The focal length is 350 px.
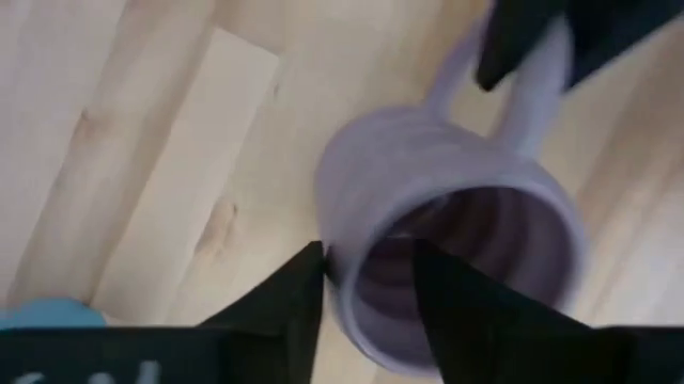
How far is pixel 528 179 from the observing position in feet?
0.30

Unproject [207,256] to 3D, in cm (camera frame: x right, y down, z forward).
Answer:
(-8.1, 3.8, 21.3)

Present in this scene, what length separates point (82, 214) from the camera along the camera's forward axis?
206mm

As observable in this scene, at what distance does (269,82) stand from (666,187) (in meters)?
0.26

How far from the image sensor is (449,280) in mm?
79

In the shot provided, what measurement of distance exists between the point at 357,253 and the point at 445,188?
2.8 centimetres

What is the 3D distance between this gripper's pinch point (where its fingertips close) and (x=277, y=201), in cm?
11.4

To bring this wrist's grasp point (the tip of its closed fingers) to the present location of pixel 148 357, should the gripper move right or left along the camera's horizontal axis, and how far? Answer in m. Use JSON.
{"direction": "left", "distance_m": 0.030}

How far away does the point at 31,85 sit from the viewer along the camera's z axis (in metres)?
0.20

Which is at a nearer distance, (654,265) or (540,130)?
(540,130)

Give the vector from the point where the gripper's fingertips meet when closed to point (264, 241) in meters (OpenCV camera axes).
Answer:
(-0.057, 0.011, 0.104)

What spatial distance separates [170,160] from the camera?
0.673ft

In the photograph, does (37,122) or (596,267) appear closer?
(37,122)

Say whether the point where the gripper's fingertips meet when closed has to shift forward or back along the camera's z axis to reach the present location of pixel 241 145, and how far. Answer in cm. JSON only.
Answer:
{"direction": "forward", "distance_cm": 9.7}

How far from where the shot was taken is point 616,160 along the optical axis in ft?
0.72

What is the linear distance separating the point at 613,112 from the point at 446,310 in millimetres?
215

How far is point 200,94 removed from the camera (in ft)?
0.66

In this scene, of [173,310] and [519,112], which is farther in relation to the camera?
[173,310]

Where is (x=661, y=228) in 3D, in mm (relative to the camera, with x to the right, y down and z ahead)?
(211, 23, 226)

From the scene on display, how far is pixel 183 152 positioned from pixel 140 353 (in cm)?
19.0

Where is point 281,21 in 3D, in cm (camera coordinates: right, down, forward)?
(-3.4, -10.0, 20.0)

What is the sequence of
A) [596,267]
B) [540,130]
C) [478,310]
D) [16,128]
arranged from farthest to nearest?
[596,267]
[16,128]
[540,130]
[478,310]

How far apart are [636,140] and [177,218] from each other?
29.1 centimetres

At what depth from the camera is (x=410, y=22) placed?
0.668 ft

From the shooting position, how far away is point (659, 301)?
9.10 inches

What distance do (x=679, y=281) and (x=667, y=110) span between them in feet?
0.37

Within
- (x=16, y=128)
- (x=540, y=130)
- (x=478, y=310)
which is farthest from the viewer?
(x=16, y=128)
